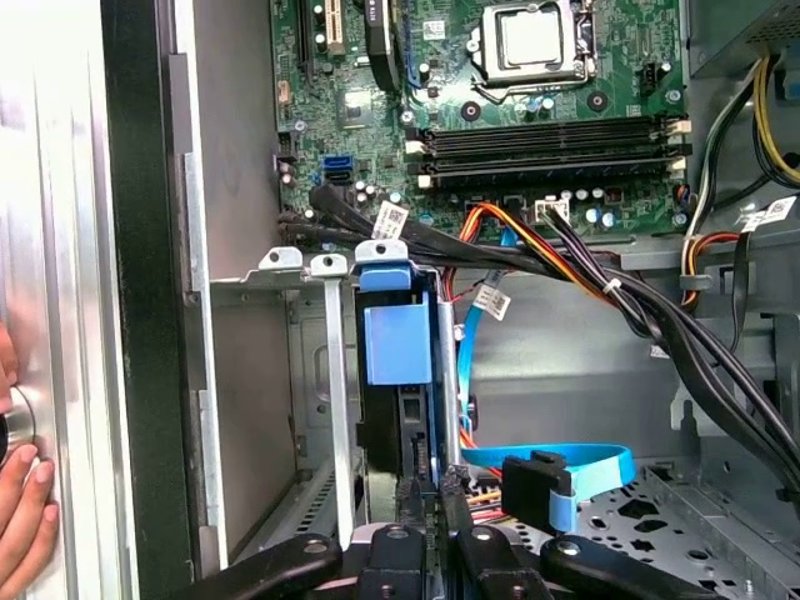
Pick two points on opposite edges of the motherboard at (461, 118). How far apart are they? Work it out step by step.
Actual span: about 24.0 cm
Endpoints: (278, 118), (685, 118)
Span in the image = 685 - 278 = 407 px
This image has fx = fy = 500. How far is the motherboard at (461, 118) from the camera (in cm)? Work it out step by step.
Distance = focal length * actual span / span in the image = 500 * 24.0 / 407 = 29.5 cm
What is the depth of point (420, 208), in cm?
30.1
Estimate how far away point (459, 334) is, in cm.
24.2
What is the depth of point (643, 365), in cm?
31.1
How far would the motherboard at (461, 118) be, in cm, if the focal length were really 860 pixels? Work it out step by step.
Distance = focal length * actual span / span in the image = 860 * 24.0 / 407 = 50.7 cm
